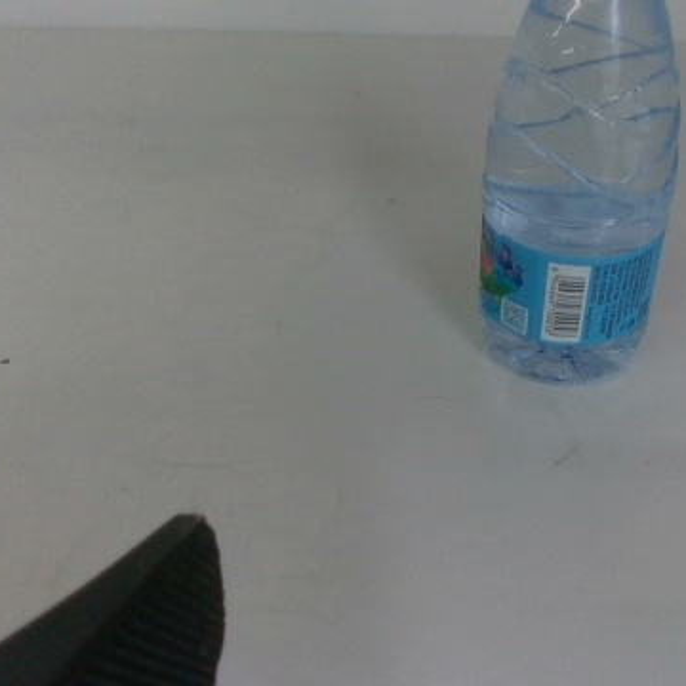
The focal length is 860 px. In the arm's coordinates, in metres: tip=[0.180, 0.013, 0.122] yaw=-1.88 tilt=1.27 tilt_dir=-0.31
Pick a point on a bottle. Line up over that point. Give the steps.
Bottle: pixel (582, 134)
Where the gripper would land: below the picture
Error right in the picture: about 0.036 m
Error up in the picture: about 0.164 m
Picture right, in the arm's axes = (cos(yaw), sin(yaw)) = (cos(-1.88), sin(-1.88)) = (-0.304, -0.953)
Picture up, in the arm's axes = (-sin(yaw), cos(yaw)) = (0.953, -0.304)
Move = error right * picture right + error up * picture up = 0.036 * (-0.304, -0.953) + 0.164 * (0.953, -0.304) = (0.145, -0.084) m
Goal = tip + move = (0.180, 0.013) + (0.145, -0.084) = (0.325, -0.071) m
Distance to move = sqrt(0.145^2 + (-0.084)^2) = 0.168 m
Lined up before moving (within 0.02 m)? 0.168 >= 0.02, so no
